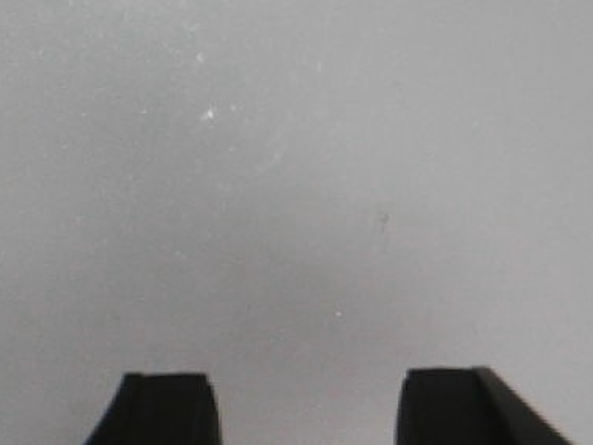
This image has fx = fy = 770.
**Depth reading at pixel (309,57)?**
11 in

**Compute the depth of pixel (427,161) in camera coordinates.**
11 in

**What's the camera depth reading for pixel (519,189)?**
10 in

**How far does the camera sit from pixel (283,426)?**
10 in

**Between pixel (309,57) and pixel (81,55), what's the distance?**
3 in

